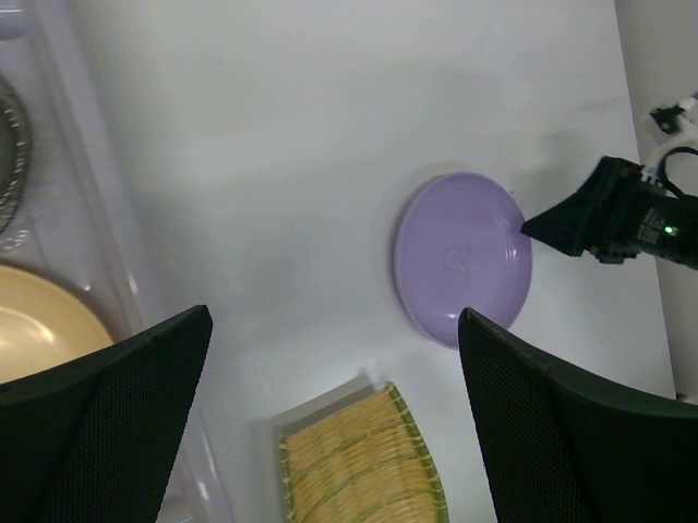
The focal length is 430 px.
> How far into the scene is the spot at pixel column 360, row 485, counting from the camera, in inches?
17 inches, roughly.
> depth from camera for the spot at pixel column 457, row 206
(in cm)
50 centimeters.
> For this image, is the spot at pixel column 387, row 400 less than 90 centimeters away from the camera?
Yes.
